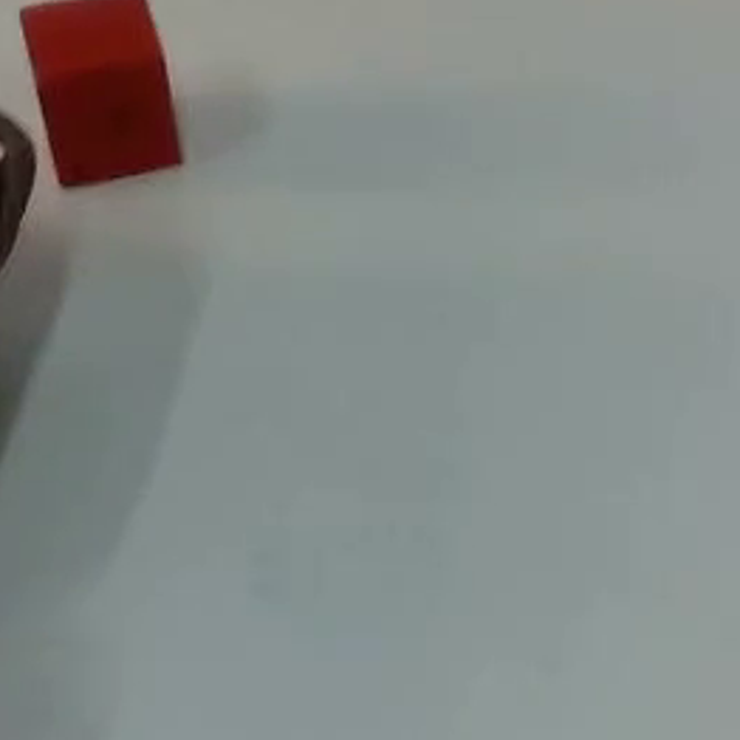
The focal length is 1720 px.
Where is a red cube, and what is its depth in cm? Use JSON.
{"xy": [103, 86], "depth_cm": 63.1}
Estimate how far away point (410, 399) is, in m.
0.57
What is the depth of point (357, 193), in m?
0.65
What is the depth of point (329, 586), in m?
0.52
